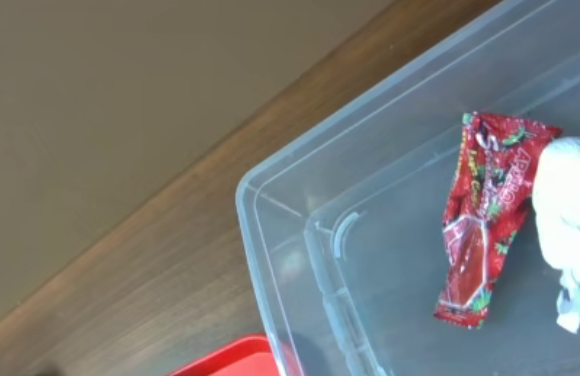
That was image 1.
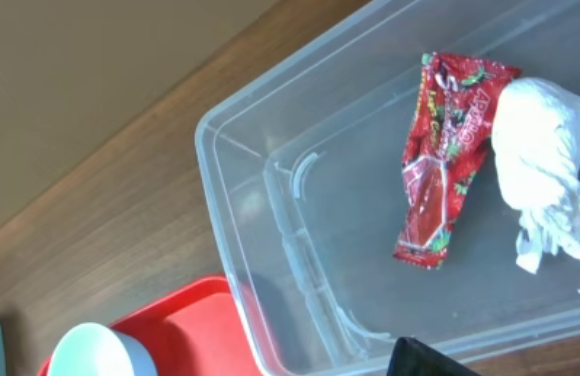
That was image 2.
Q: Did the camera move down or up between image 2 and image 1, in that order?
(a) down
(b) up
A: (b)
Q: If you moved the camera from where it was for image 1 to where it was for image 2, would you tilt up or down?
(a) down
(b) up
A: (a)
